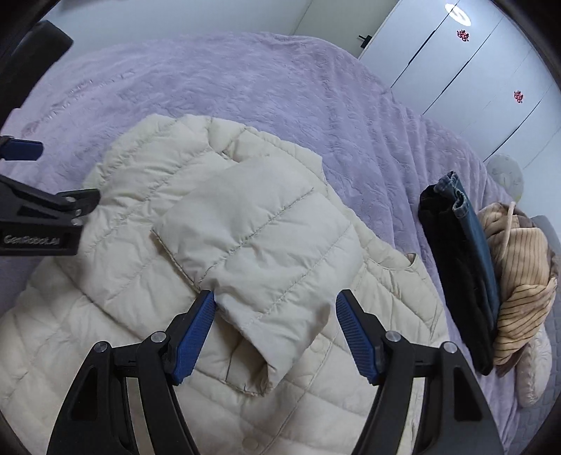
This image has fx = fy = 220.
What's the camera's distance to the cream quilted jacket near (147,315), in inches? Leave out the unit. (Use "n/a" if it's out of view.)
4.1
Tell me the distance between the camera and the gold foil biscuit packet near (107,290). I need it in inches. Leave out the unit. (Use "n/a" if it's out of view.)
n/a
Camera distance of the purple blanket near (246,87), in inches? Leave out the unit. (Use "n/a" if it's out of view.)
12.2
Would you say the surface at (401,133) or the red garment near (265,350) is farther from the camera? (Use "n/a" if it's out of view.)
n/a
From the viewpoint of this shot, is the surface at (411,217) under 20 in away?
yes
